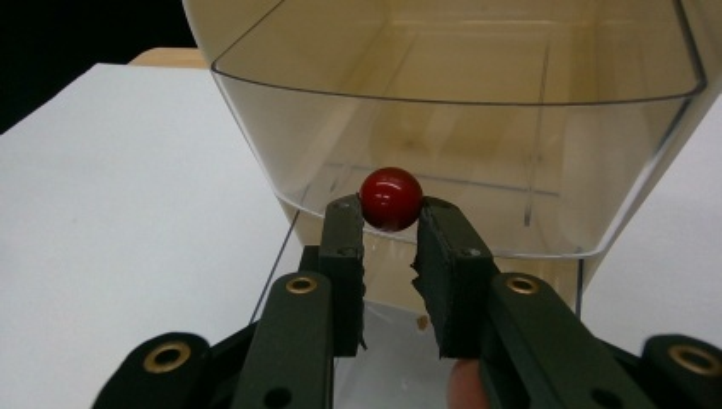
A gripper closing on the small red ball knob at (x=390, y=198) needs an opening of about 1.8 centimeters.
The camera sees the small red ball knob at (x=390, y=198) at a depth of 9.9 centimeters.
